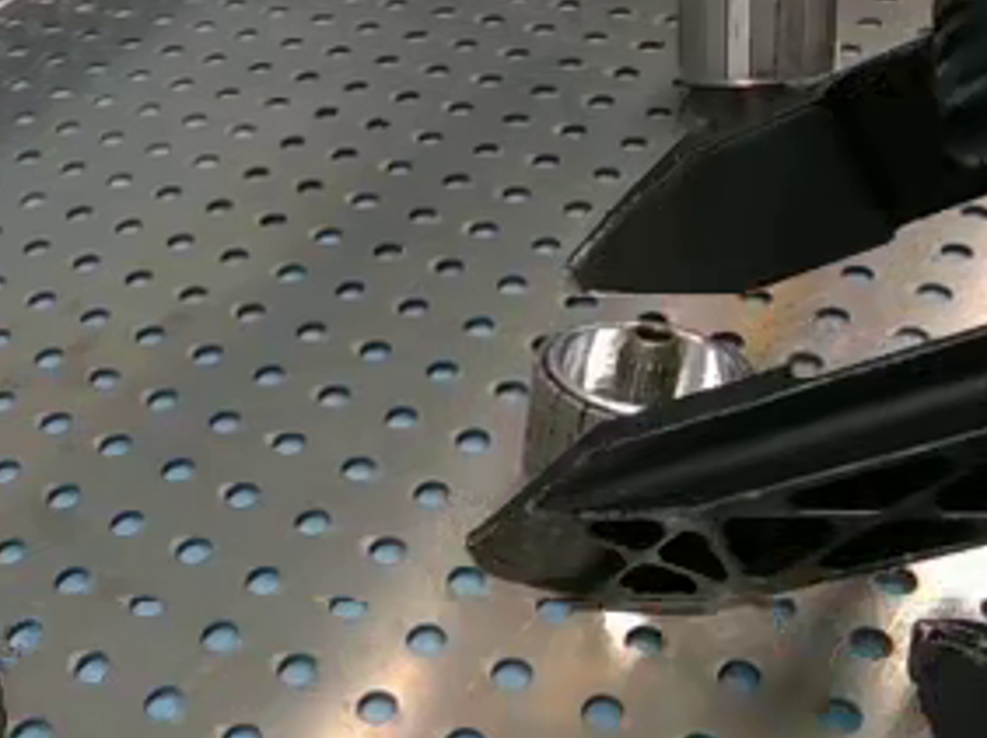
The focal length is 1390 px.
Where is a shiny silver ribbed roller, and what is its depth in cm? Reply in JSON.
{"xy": [757, 26], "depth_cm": 32.9}
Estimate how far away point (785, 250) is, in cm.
22.5
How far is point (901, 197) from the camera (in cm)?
20.6
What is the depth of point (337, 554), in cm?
25.1
